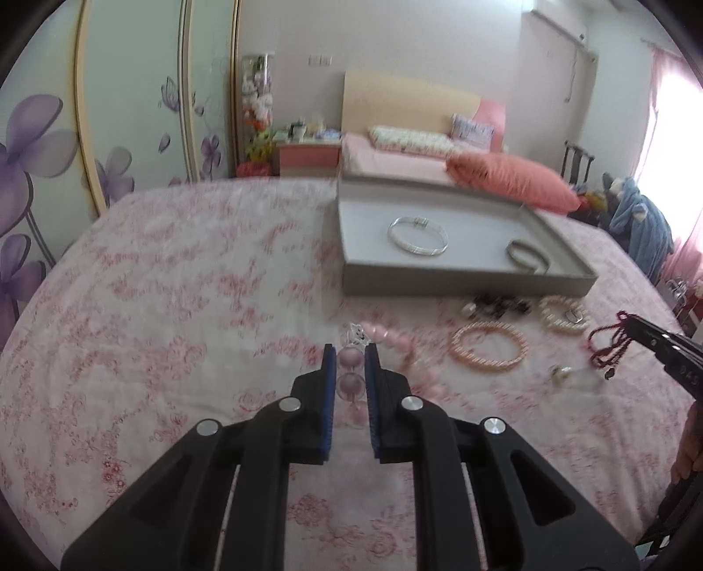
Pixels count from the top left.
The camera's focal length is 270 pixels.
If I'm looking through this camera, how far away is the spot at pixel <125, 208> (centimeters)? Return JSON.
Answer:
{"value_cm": 33.1}
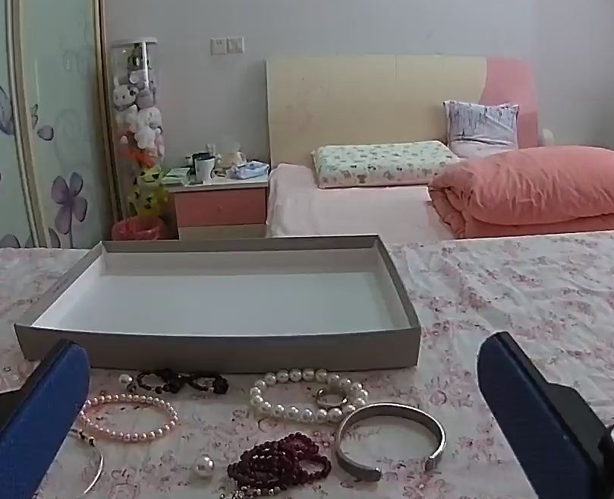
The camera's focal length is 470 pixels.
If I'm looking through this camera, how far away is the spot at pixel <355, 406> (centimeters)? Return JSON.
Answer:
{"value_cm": 29.8}
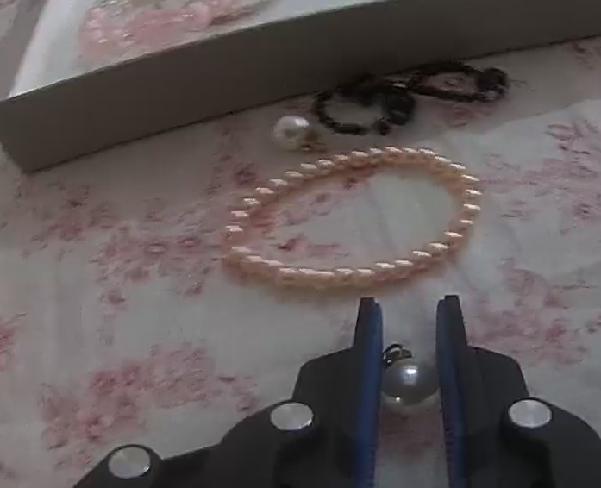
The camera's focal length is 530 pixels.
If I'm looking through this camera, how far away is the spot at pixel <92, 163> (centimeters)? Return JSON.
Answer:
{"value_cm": 18.2}
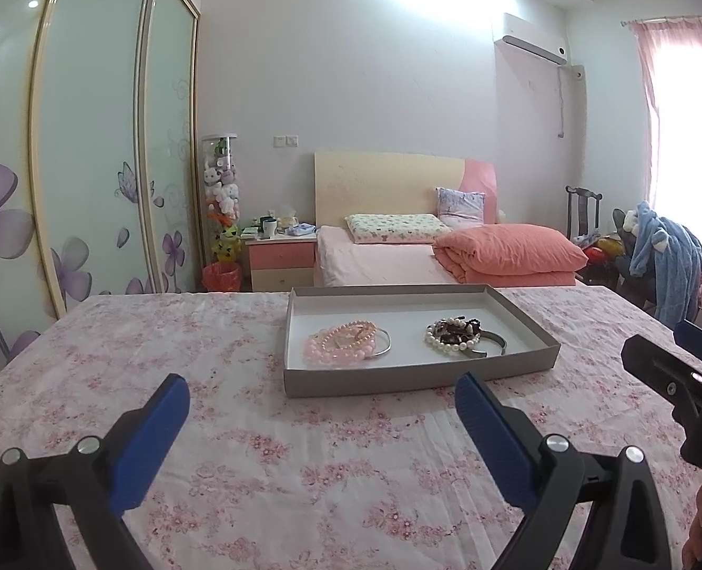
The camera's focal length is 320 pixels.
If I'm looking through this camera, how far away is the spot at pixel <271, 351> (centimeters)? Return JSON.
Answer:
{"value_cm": 37.5}
